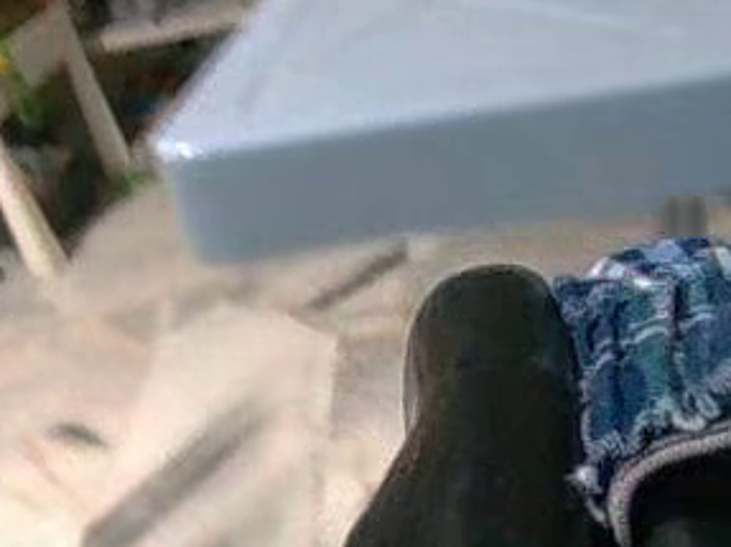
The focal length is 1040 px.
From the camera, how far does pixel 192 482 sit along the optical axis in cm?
137.8

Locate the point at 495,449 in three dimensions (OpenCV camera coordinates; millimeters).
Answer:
(8, 11, 66)

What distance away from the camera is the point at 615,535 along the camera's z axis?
0.063 m

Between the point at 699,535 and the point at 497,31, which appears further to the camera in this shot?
the point at 497,31

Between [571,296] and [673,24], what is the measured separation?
11.55 inches

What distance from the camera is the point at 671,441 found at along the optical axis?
66 mm

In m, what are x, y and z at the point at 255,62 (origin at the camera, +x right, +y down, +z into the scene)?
(-0.043, -0.085, 0.424)

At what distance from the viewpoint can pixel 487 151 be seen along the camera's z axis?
329 mm

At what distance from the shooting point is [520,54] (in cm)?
35.9

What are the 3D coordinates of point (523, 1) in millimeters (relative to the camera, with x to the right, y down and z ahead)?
(64, -110, 411)

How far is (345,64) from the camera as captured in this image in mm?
393

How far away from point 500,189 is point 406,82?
0.056m

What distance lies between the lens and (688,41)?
0.332 meters

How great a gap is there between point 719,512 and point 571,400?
1.3 cm

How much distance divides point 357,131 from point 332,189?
0.073 feet

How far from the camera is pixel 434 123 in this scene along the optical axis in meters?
0.329

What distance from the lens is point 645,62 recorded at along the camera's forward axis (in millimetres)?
326

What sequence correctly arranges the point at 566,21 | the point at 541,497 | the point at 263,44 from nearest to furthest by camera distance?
the point at 541,497 < the point at 566,21 < the point at 263,44

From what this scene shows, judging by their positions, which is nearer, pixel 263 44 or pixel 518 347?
pixel 518 347

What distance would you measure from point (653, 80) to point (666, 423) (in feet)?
0.869

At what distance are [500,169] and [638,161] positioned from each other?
0.044 metres

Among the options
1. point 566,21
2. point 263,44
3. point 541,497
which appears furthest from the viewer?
point 263,44
